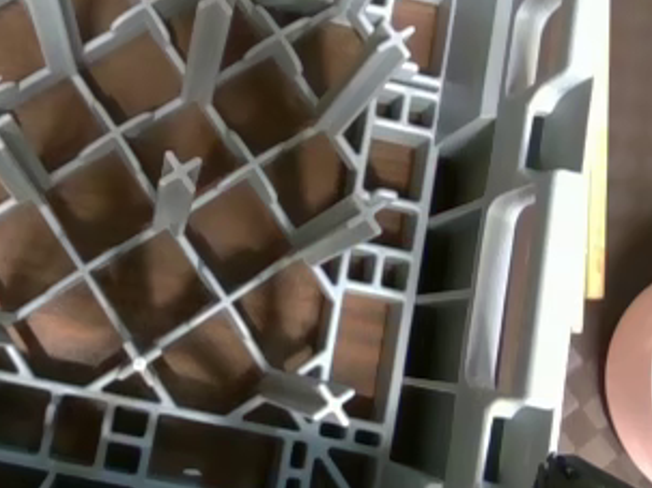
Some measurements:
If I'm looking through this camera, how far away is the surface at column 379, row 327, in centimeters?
It's roughly 28.0cm from the lens.
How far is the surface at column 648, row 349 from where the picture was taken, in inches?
10.4in from the camera.
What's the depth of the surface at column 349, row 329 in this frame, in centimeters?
27.6cm, roughly.
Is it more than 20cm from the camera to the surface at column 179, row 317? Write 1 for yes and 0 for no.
1
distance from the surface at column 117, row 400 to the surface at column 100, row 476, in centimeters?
~2.7cm
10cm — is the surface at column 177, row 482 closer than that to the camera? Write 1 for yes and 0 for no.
0
